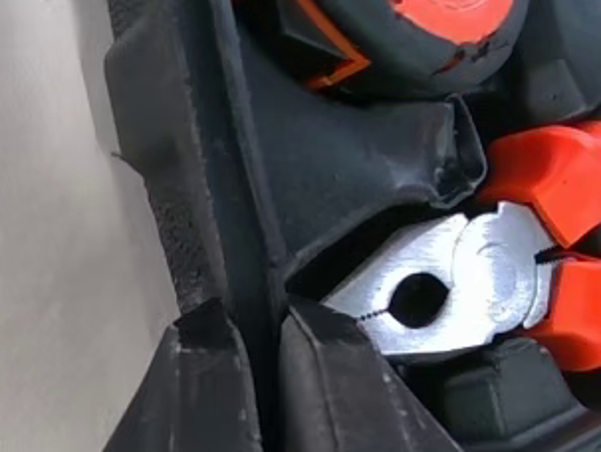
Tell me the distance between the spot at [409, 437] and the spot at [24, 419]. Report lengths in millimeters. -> 58 mm
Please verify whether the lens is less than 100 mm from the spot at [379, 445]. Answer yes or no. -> yes
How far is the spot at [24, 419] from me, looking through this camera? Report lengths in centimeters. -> 10.4 cm
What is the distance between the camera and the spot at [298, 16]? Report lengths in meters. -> 0.102 m
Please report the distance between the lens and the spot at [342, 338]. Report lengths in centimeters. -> 8.7 cm
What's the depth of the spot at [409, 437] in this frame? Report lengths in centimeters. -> 7.1 cm
